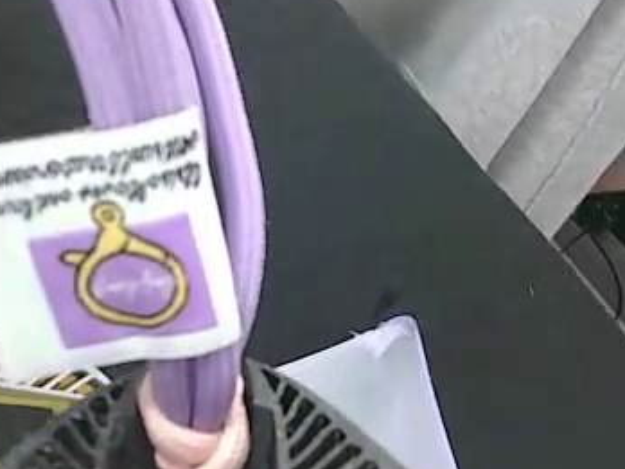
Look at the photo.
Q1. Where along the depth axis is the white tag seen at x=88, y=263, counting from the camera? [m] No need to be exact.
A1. 0.09 m.

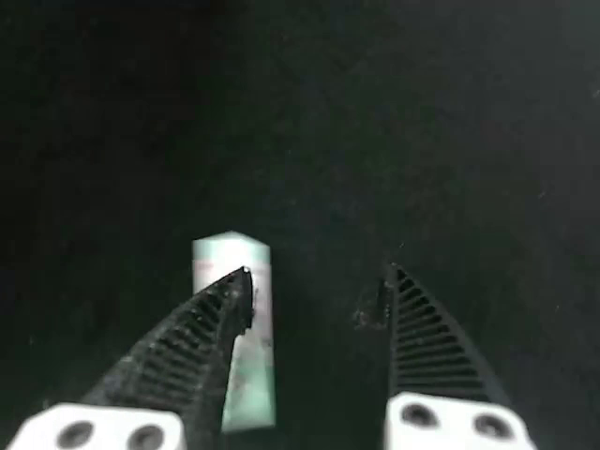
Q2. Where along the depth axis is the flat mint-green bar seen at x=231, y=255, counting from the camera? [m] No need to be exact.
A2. 0.17 m.

